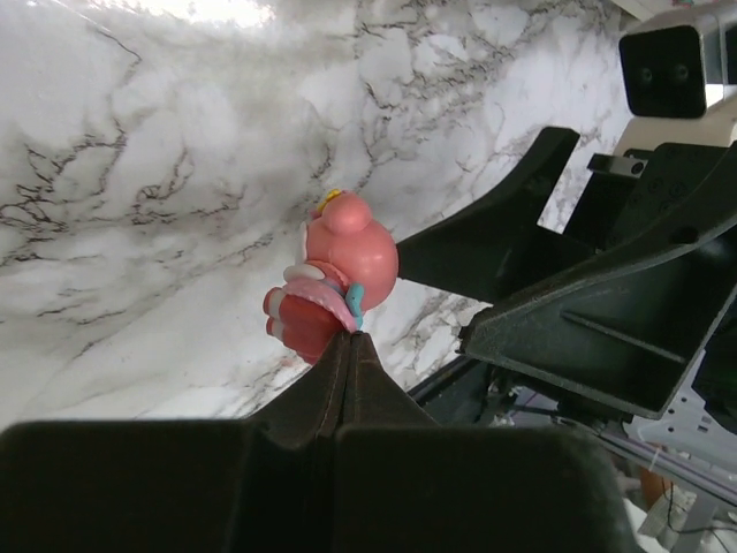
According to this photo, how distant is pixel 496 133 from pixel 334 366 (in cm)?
31.0

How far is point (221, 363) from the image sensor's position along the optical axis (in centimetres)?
23.2

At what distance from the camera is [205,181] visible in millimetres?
191

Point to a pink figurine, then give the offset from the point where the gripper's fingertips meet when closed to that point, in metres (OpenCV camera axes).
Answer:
(340, 271), offset (-0.004, -0.022, 0.007)

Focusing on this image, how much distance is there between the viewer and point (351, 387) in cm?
9.4

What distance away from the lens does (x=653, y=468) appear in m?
0.748

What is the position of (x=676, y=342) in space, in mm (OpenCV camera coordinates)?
(110, 22, 161)

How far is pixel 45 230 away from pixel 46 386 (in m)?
0.062

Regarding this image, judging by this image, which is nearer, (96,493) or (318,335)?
(96,493)

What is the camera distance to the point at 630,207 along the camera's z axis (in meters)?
0.196

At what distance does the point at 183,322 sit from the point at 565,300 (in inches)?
6.38

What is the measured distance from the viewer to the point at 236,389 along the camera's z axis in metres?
0.247

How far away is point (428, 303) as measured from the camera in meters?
0.373

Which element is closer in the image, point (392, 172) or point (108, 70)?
point (108, 70)

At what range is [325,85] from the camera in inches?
8.66

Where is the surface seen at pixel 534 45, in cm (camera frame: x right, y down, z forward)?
(13.1, -18.9, 35.8)

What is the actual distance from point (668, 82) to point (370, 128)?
0.144 metres

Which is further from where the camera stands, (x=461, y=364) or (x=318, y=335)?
(x=461, y=364)
